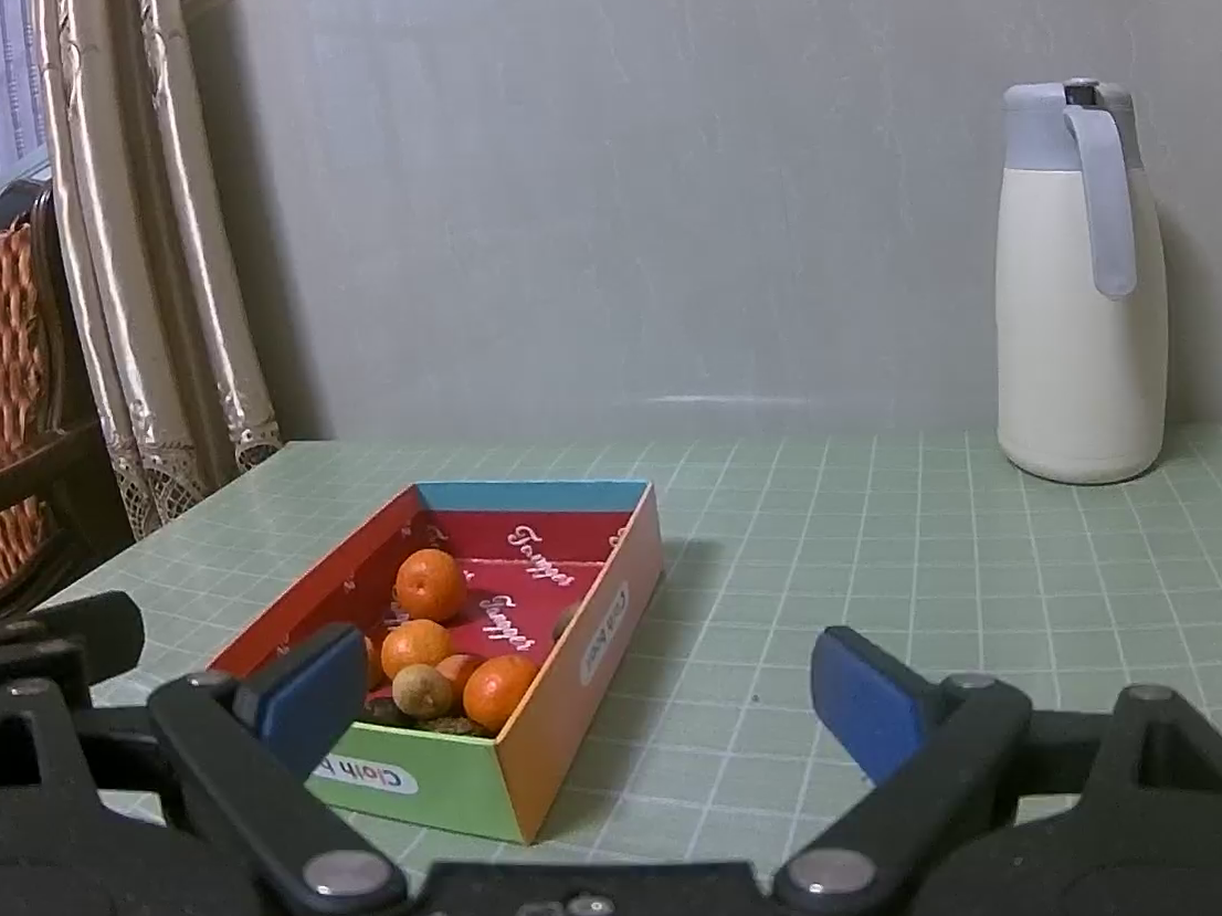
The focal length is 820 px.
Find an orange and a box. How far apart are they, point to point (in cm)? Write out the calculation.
Orange: at (431, 581), depth: about 45.9 cm
Box: at (541, 547), depth: about 52.5 cm
Offset in the image plane: about 6.1 cm
Depth offset = 52.5 - 45.9 = 6.6 cm
Total distance = sqrt(offset in the image plane^2 + depth offset^2) = sqrt(6.1^2 + 6.6^2) = 9.0 cm
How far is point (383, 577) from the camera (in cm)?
49.7
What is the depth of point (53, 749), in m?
0.067
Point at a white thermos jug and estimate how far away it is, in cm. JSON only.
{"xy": [1082, 258], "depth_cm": 43.4}
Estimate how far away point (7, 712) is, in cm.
7.2
